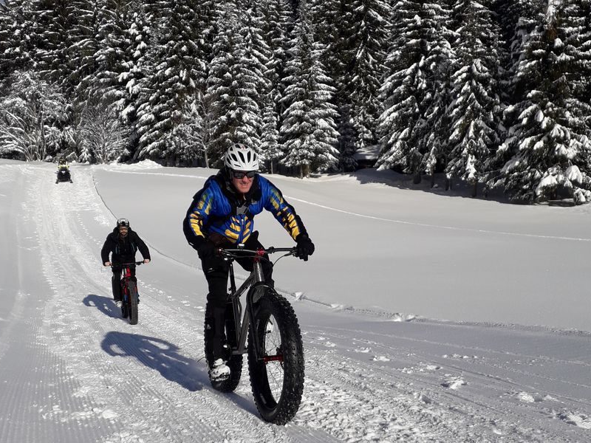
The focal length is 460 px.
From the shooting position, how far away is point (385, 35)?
5322 cm

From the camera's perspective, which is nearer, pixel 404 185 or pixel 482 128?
pixel 482 128

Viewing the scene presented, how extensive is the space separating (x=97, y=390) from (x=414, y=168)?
37073 mm

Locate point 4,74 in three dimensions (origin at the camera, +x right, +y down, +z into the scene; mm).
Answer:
(-34605, -17495, 55186)

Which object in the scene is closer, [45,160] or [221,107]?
[221,107]

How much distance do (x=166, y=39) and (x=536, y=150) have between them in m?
35.6

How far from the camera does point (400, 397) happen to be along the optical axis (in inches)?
151

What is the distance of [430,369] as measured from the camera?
4.63 metres

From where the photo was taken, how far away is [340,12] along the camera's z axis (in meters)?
54.7

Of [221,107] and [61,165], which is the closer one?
[61,165]

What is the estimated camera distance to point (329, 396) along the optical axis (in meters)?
3.93

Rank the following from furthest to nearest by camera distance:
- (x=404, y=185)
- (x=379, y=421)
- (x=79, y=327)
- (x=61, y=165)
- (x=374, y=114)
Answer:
(x=374, y=114)
(x=404, y=185)
(x=61, y=165)
(x=79, y=327)
(x=379, y=421)

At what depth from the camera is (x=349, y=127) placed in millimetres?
48345

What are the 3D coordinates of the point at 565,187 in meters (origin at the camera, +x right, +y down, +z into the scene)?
(15.66, -1.99, 26.95)

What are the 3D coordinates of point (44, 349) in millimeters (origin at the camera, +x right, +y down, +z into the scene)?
(-3396, 1736, 6293)

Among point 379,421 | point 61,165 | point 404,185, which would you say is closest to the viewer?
point 379,421

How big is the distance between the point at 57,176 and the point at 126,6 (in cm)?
2809

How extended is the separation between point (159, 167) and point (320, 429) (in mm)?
40248

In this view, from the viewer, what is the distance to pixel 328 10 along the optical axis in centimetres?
5553

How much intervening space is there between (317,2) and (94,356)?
199 feet

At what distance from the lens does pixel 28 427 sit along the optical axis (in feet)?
11.7

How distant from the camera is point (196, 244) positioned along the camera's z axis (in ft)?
12.7

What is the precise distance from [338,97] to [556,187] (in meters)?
28.4
